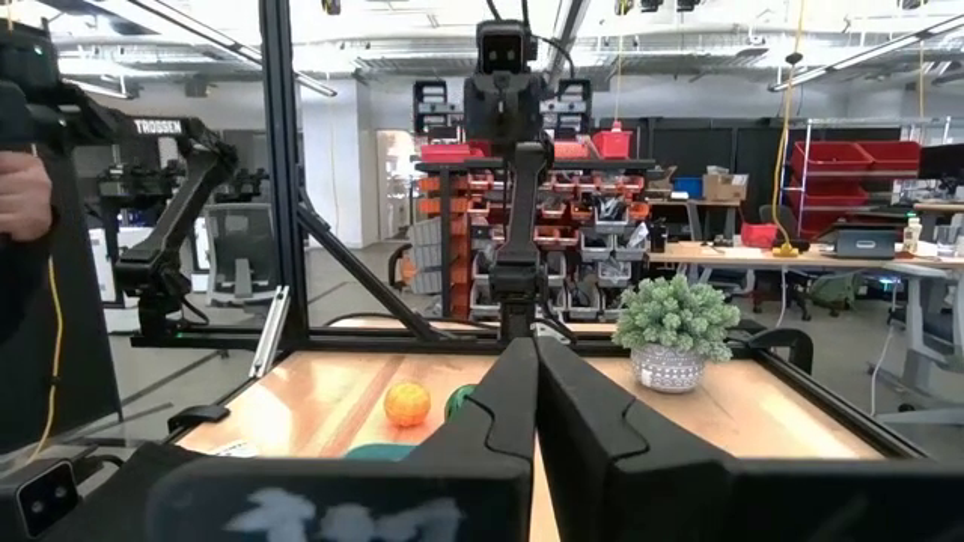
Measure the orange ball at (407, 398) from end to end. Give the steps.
Physical size ≈ 5.0 cm
Edge pixels: (407, 381), (407, 428)
Apparent size = 428 - 381 = 47 px
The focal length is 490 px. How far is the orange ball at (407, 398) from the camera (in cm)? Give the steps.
Depth = focal length · physical size / apparent size = 490 · 5.0 / 47 = 52.1 cm
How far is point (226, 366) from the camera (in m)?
2.932
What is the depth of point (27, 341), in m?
1.909
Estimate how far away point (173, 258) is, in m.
0.786
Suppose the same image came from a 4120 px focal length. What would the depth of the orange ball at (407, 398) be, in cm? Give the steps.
Depth = focal length · physical size / apparent size = 4120 · 5.0 / 47 = 438.3 cm
